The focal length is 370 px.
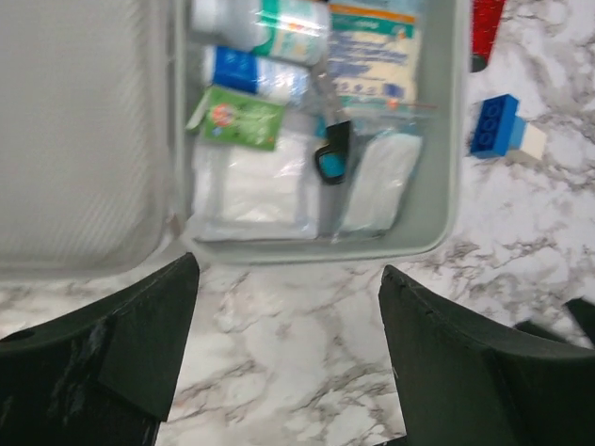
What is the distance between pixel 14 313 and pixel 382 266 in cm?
30.9

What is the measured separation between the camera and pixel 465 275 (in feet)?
1.382

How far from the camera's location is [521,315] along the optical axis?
0.465m

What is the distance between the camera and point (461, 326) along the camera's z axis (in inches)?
3.22

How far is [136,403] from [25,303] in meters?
0.219

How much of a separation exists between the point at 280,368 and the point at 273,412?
42 millimetres

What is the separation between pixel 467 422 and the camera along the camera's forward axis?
0.225 feet

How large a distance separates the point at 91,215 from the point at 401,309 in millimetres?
163

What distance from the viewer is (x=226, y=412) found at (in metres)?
0.320

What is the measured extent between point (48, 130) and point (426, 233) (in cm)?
27.2

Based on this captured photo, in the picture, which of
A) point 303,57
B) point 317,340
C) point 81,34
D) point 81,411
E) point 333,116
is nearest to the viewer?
point 81,411

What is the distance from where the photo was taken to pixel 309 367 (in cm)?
35.0

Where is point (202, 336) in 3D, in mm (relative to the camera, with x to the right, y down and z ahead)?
(-79, 95, 307)

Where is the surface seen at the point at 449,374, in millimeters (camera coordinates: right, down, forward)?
(32, 31, 76)

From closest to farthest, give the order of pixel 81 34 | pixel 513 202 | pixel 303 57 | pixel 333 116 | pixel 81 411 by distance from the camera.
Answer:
pixel 81 411
pixel 81 34
pixel 303 57
pixel 333 116
pixel 513 202

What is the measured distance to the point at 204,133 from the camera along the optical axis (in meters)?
0.259

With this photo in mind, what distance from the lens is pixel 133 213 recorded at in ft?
0.632

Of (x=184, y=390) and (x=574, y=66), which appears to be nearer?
(x=184, y=390)

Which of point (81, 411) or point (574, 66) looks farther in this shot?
point (574, 66)

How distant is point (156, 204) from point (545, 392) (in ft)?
0.609

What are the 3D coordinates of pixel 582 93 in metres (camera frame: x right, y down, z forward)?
(0.377, -0.171, 0.483)

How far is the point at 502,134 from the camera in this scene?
1.262ft

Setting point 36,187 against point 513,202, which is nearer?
point 36,187
